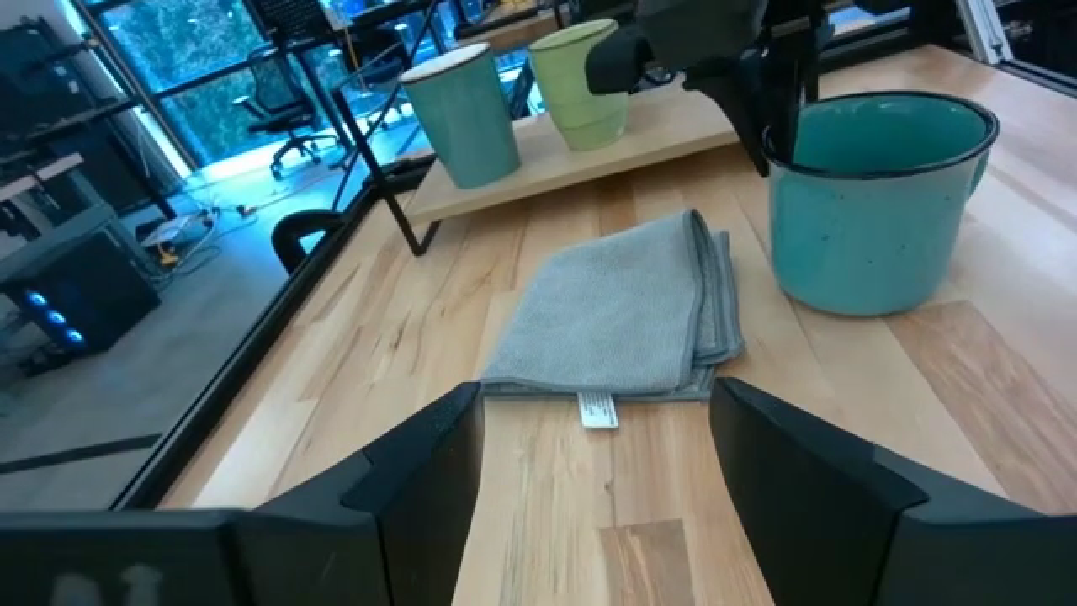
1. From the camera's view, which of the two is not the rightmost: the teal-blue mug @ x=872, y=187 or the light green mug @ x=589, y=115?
the light green mug
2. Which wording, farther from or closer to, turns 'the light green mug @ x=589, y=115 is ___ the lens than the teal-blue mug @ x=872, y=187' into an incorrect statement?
closer to
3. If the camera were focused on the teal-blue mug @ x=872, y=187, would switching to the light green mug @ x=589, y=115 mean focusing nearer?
no
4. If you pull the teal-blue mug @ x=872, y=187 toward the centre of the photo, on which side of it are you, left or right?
left
